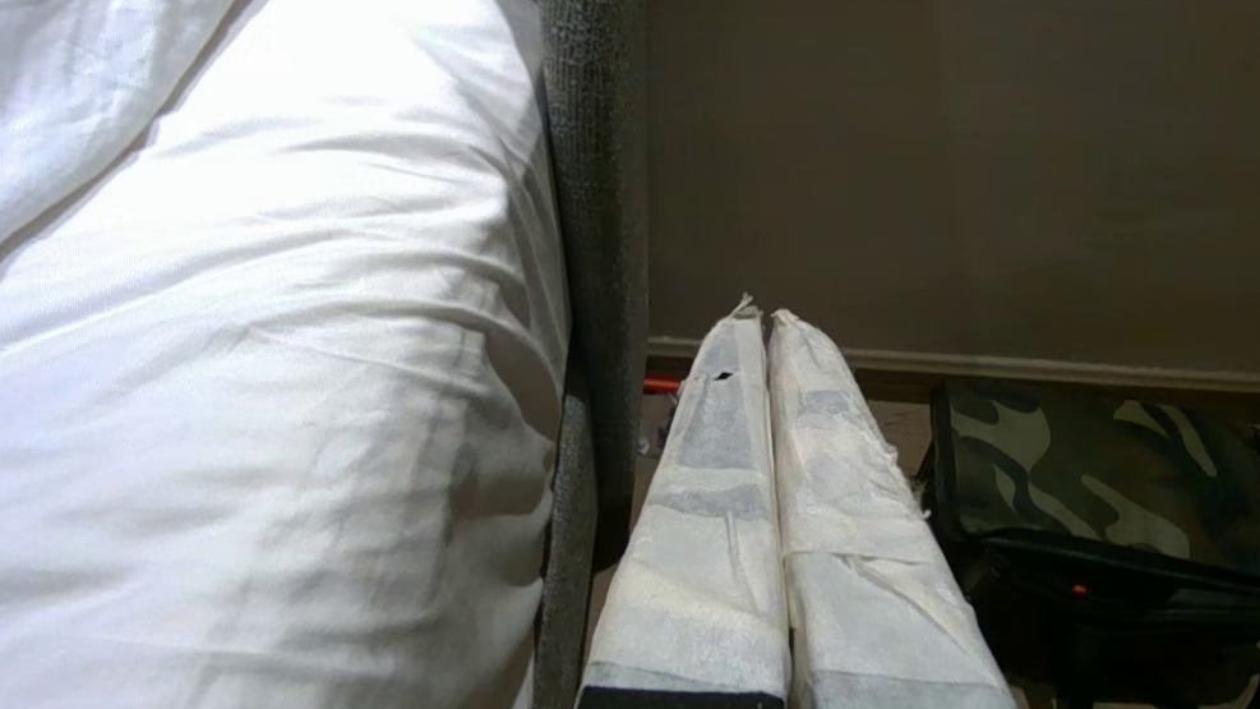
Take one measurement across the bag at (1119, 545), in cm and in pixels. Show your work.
Real size ≈ 29.6 cm
Endpoints: (1108, 699), (1131, 400)
Size in the image = √((1131 - 1108)² + (699 - 400)²) = 300 px
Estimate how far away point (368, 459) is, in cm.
29.5
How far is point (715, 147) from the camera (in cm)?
80.8
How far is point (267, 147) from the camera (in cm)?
37.1
